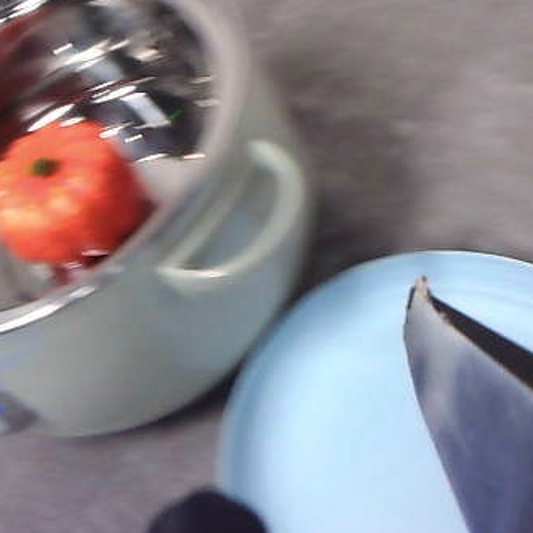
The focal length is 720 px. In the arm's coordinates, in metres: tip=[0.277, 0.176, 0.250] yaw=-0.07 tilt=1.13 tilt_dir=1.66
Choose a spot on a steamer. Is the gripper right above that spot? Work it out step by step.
Steamer: at (135, 332)
Going straight down, the gripper lands: below the image
Gap right in the image ≈ -0.072 m
Gap up in the image ≈ 0.082 m
Image right, in the arm's axes = (cos(yaw), sin(yaw)) = (cos(-0.07), sin(-0.07)) = (0.998, -0.070)
Image up, in the arm's axes = (-sin(yaw), cos(yaw)) = (0.070, 0.998)
Move = gap right × image right + gap up × image up = -0.072 × (0.998, -0.070) + 0.082 × (0.070, 0.998) = (-0.066, 0.087) m
New position = tip + move = (0.277, 0.176) + (-0.066, 0.087) = (0.211, 0.263) m
Distance to move = √((-0.066)² + 0.087²) = 0.109 m
Lined up (within 0.02 m)? 0.109 ≥ 0.02, so no
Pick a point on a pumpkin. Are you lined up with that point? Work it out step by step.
Pumpkin: at (61, 191)
Going straight down, the gripper lands: below the image
Gap right in the image ≈ -0.112 m
Gap up in the image ≈ 0.161 m
Image right, in the arm's axes = (cos(yaw), sin(yaw)) = (cos(-0.07), sin(-0.07)) = (0.998, -0.070)
Image up, in the arm's axes = (-sin(yaw), cos(yaw)) = (0.070, 0.998)
Move = gap right × image right + gap up × image up = -0.112 × (0.998, -0.070) + 0.161 × (0.070, 0.998) = (-0.101, 0.169) m
New position = tip + move = (0.277, 0.176) + (-0.101, 0.169) = (0.176, 0.345) m
Distance to move = √((-0.101)² + 0.169²) = 0.197 m
Lined up (within 0.02 m)? 0.197 ≥ 0.02, so no
